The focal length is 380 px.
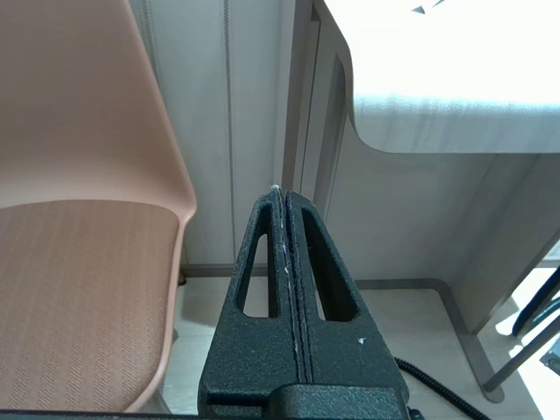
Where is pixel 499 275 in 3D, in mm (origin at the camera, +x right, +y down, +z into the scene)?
(459, 137, 824)

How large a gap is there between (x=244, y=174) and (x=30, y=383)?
54.1cm

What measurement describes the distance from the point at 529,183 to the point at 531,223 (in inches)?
2.97

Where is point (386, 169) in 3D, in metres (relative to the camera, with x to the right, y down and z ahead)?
(0.194, -0.075, 0.714)

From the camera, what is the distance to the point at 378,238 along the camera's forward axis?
2.796 feet

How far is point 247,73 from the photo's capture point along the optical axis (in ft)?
2.078

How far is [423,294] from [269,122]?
1.990ft

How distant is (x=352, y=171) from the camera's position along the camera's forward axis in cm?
70.4

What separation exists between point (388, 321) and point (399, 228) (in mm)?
254

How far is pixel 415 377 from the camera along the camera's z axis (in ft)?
2.879

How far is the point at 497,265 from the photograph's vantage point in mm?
828

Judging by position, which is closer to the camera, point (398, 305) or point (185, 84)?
point (185, 84)

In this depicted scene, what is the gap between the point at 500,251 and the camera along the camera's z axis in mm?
813

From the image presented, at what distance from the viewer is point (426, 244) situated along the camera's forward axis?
881 millimetres

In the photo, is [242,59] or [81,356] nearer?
[81,356]

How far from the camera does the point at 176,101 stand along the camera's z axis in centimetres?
66.4

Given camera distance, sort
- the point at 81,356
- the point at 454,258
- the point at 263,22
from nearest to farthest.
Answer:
1. the point at 81,356
2. the point at 263,22
3. the point at 454,258
